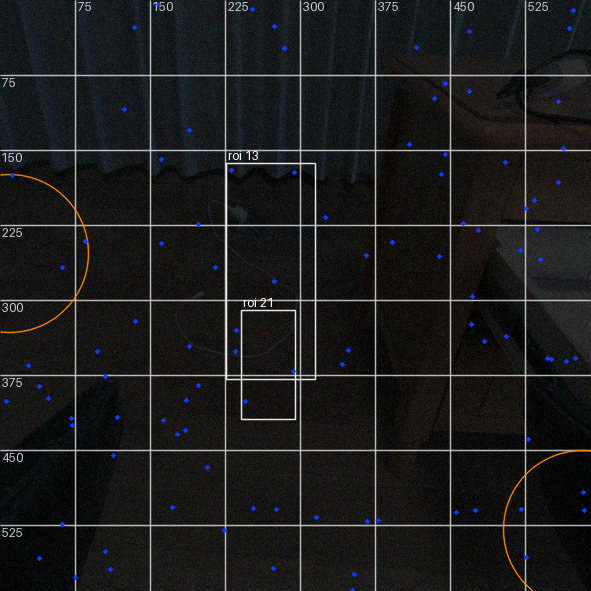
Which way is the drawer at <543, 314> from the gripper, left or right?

right

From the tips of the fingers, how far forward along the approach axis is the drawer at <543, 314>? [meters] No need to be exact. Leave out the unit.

0.27

